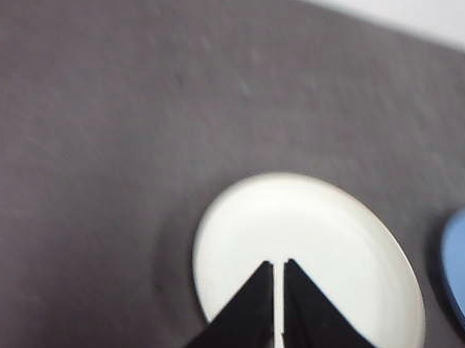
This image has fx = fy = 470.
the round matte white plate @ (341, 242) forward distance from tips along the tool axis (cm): 29
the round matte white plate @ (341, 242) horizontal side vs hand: right
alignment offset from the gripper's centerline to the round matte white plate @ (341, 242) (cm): right: 6 / down: 16
